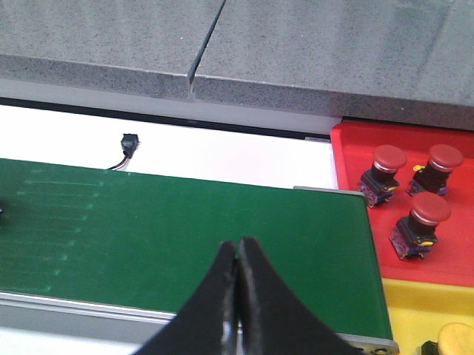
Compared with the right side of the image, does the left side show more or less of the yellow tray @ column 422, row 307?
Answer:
Less.
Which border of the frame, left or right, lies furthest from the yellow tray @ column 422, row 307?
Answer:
Left.
